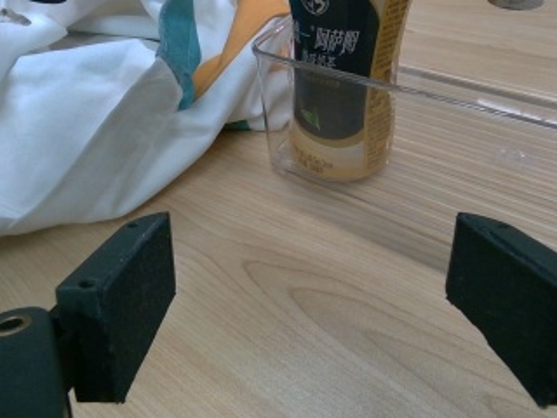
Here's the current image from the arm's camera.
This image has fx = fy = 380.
In this image, the depth of the point at [221, 208] is roughly 222 millimeters.
In this image, the depth of the point at [336, 49] is roughly 177 millimeters.
In this image, the depth of the point at [60, 96] is roughly 255 millimeters.
In this image, the depth of the point at [89, 260] is roughly 73 millimeters.
